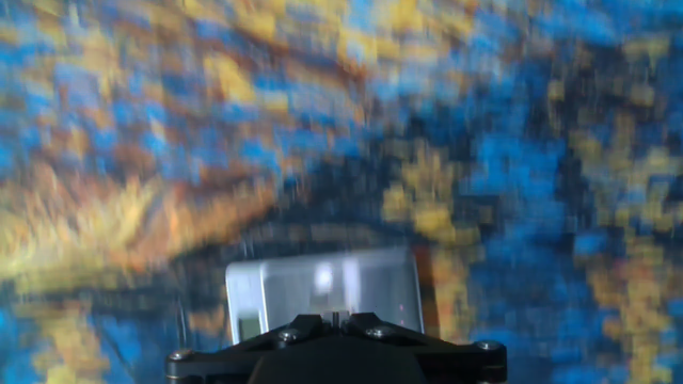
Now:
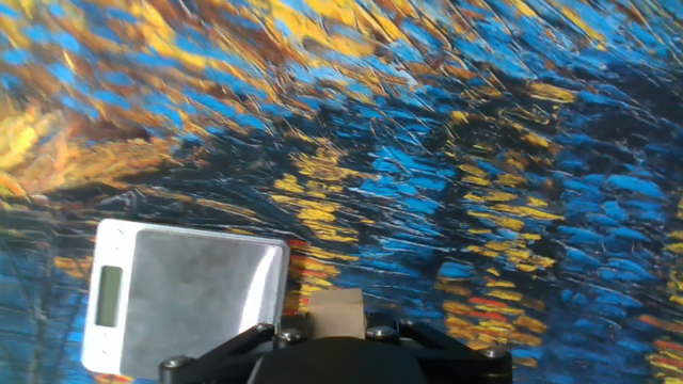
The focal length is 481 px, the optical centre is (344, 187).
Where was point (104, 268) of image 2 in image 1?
[239, 313]
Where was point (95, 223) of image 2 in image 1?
[218, 275]
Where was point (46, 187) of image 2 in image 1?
[165, 252]
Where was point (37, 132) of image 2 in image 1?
[143, 204]
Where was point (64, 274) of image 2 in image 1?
[201, 334]
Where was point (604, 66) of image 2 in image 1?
out of view
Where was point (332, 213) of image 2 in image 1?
[447, 211]
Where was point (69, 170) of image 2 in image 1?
[183, 232]
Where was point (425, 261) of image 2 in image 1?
[557, 239]
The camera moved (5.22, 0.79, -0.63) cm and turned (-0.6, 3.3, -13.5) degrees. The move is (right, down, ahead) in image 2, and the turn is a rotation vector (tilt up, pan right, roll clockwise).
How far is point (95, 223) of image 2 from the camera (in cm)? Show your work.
Same point in image 1: (218, 275)
Lens distortion: small
Corrected for the turn = (218, 275) rotated by (0.6, -3.3, 13.5) degrees = (171, 236)
Shift in x = 171 − 95 = 76 px
Pixels from centre = 171 − 344 = -173 px
Depth = (focal length × move right − pixels from centre × move ahead) ÷ shift = (481 × 5.22 − (-173) × (-0.63)) ÷ 76 = (2510.82 − 108.99) ÷ 76 = 2401.83 ÷ 76 = 31.6 cm
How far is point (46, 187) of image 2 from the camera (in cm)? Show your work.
Same point in image 1: (165, 252)
Lens distortion: small
Corrected for the turn = (165, 252) rotated by (0.6, -3.3, 13.5) degrees = (123, 201)
Shift in x = 123 − 46 = 77 px
Pixels from centre = 123 − 344 = -221 px
Depth = (focal length × move right − pixels from centre × move ahead) ÷ shift = (481 × 5.22 − (-221) × (-0.63)) ÷ 77 = (2510.82 − 139.23) ÷ 77 = 2371.59 ÷ 77 = 30.8 cm
